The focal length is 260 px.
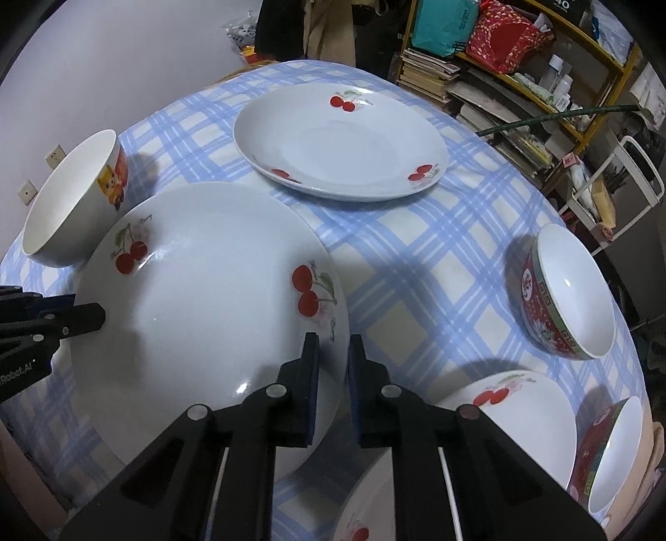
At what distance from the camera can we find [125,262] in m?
0.139

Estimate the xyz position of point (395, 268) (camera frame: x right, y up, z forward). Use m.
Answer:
(0.039, 0.005, 0.157)

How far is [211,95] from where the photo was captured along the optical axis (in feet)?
0.871

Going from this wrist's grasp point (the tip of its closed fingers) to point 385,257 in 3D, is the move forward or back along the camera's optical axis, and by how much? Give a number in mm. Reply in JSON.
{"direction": "forward", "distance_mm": 30}

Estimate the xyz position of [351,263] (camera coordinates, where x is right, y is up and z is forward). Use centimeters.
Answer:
(1.1, 0.8, 15.6)

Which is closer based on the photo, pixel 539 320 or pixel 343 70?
pixel 539 320

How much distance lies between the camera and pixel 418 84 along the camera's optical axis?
68.0 cm

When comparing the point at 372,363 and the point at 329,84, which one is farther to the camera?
the point at 329,84

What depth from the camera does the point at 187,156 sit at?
0.194 m

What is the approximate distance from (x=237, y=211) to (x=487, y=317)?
183 mm

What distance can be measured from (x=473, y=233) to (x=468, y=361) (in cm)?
9.9

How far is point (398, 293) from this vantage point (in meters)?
0.152

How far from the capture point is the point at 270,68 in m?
0.325

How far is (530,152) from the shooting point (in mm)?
584

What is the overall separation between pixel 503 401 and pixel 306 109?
311 mm

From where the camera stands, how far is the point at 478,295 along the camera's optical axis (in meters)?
0.161

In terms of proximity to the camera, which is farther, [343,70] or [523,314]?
[343,70]

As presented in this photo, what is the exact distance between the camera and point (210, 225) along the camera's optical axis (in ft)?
0.501

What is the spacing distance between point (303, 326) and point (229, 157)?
0.526 feet

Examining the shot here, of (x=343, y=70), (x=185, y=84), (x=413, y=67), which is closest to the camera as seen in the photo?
(x=343, y=70)

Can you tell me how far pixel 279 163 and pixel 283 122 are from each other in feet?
0.218

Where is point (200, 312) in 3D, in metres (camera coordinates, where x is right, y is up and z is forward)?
(-0.082, -0.022, 0.142)

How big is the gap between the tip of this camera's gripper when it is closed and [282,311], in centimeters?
3.6

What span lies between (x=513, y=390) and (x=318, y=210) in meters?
0.179

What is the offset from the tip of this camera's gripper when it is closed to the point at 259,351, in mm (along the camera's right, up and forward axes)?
(-42, -5, 6)

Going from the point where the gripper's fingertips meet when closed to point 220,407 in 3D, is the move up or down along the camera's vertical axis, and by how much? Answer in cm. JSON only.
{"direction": "down", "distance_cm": 3.8}

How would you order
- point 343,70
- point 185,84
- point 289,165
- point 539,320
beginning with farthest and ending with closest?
point 185,84 → point 343,70 → point 289,165 → point 539,320
